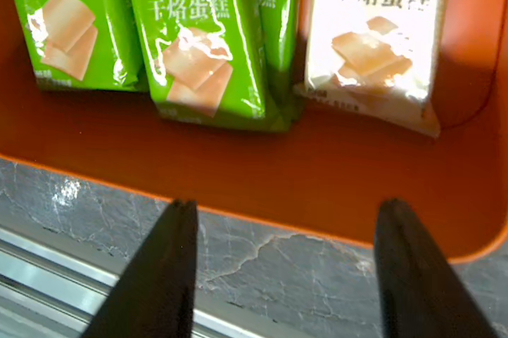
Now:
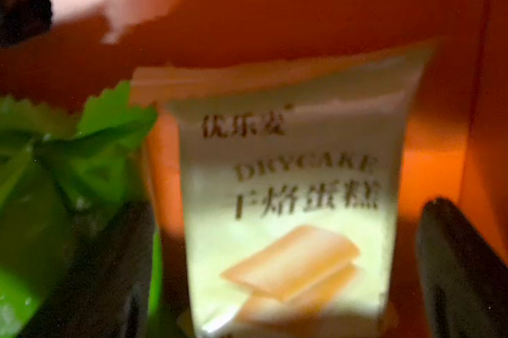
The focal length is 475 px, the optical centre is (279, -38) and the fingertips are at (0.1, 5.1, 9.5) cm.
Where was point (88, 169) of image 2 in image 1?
out of view
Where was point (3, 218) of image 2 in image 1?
out of view
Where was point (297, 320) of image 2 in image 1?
[368, 92]
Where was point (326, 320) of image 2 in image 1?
[387, 100]
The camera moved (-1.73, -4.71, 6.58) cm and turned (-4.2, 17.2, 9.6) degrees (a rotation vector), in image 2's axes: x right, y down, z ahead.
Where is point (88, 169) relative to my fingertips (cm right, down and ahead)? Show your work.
In image 1: out of view, so can't triangulate
Depth by eye ≈ 8.6 cm
Right of the camera ≈ -3.5 cm
Down from the camera ≈ 3.5 cm
Offset = (right, down, depth) - fingertips = (-3.5, 3.5, 8.6) - (0.1, 5.1, 9.5) = (-3.6, -1.6, -0.9) cm
If I closed now, would that point be between the fingertips? no
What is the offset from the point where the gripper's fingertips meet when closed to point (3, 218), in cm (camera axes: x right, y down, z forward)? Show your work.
In image 1: out of view, so can't triangulate
Depth by eye ≈ 7.8 cm
Right of the camera ≈ -4.5 cm
Down from the camera ≈ 3.9 cm
Offset = (right, down, depth) - fingertips = (-4.5, 3.9, 7.8) - (0.1, 5.1, 9.5) = (-4.6, -1.2, -1.7) cm
If I closed now, would that point be between the fingertips? maybe
